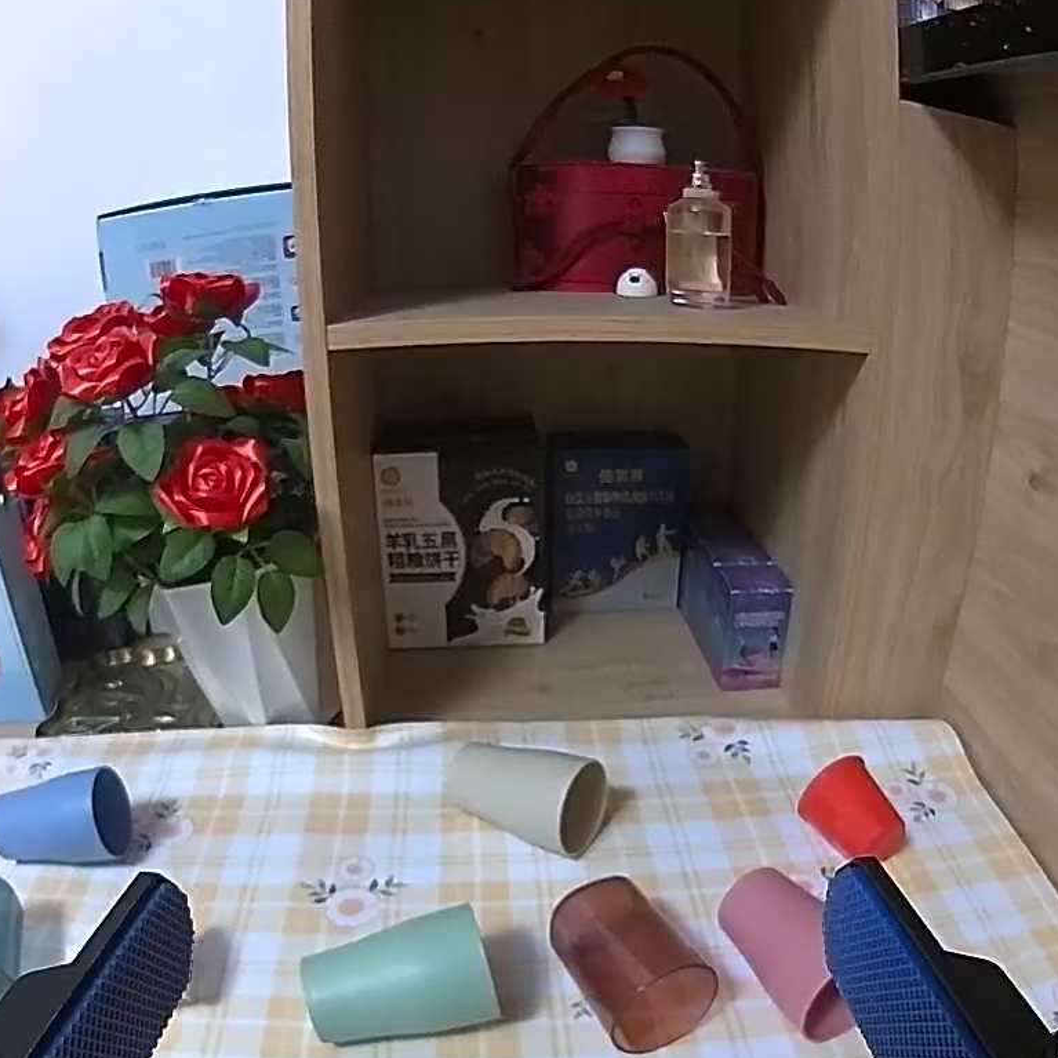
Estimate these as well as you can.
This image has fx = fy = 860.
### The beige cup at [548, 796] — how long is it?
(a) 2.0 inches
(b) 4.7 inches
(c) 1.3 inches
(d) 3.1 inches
(b) 4.7 inches

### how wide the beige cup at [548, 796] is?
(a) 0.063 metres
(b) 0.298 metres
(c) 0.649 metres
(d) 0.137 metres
(a) 0.063 metres

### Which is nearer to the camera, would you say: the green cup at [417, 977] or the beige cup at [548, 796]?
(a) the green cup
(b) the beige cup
(a) the green cup

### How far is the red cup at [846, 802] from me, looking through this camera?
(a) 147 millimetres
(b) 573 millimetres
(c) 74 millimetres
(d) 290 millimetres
(b) 573 millimetres

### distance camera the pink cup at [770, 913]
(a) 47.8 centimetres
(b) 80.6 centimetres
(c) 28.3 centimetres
(a) 47.8 centimetres

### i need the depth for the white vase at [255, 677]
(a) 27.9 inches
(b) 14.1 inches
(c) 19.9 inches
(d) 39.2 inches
(a) 27.9 inches

